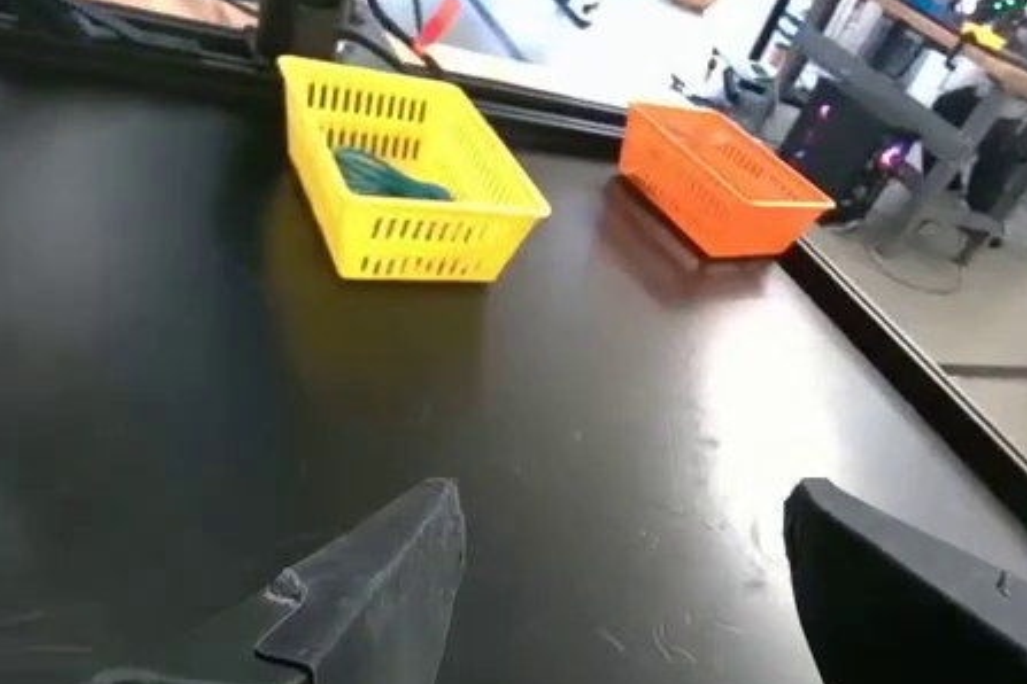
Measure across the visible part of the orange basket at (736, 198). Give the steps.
Real size ≈ 16.4 cm
Opposite edges: (627, 113), (789, 242)
Size in the image = √((789 - 627)² + (242 - 113)²) = 207 px
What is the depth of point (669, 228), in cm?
58.2
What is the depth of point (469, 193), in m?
0.46
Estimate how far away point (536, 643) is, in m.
0.27
